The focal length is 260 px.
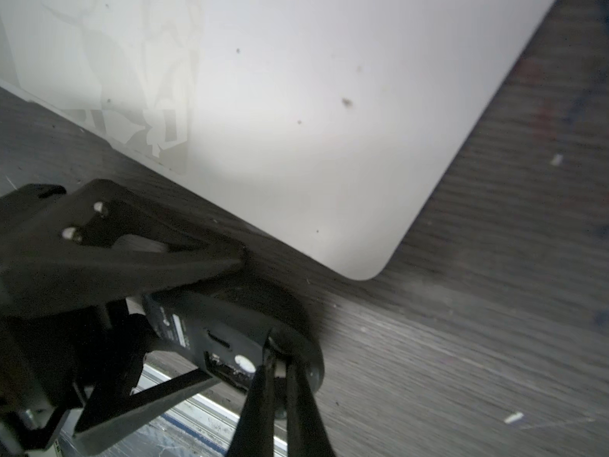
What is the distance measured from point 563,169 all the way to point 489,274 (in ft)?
0.114

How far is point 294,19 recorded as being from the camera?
74 mm

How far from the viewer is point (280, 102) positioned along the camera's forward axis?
84 millimetres

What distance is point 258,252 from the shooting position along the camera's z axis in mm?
119

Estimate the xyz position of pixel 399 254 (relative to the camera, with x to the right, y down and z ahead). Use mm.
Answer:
(34, 9, 98)

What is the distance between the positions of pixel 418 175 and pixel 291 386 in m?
0.072

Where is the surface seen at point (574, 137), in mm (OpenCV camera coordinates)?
(68, -21, 72)

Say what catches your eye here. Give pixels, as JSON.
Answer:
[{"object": "wireless mouse receiver", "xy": [280, 369]}]

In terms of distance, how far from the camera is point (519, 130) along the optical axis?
0.074 m

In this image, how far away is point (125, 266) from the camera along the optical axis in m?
0.084

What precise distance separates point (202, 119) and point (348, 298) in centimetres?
9.0

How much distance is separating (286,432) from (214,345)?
55 millimetres

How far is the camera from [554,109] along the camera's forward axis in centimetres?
7.0

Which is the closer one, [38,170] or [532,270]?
[532,270]

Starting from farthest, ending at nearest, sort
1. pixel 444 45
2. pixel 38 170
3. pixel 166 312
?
pixel 38 170
pixel 166 312
pixel 444 45

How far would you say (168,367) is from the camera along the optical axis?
0.193 meters

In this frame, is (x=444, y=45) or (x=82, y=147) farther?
(x=82, y=147)

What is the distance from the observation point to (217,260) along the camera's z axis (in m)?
0.103
